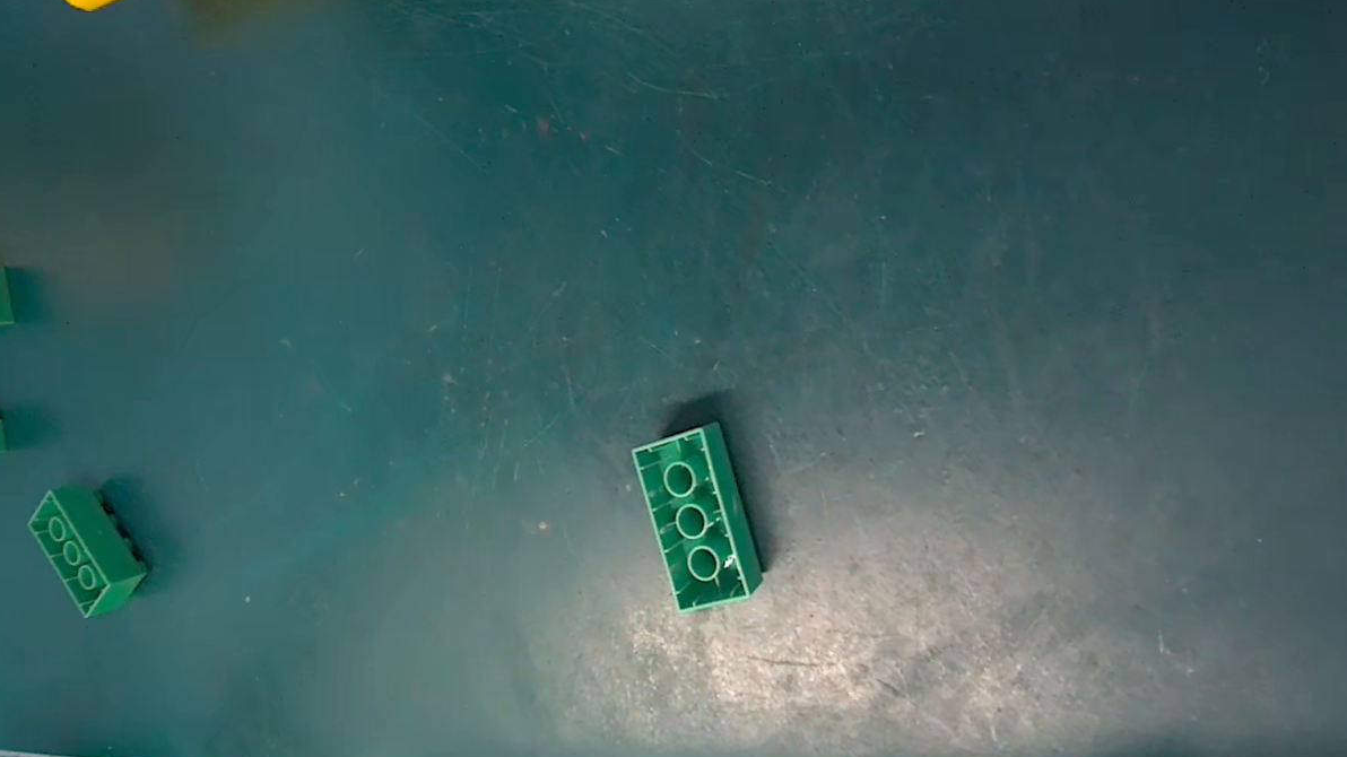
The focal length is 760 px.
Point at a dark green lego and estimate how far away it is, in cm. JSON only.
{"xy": [685, 471], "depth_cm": 29.9}
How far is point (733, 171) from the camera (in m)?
0.294
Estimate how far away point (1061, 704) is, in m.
0.278
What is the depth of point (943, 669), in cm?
29.0
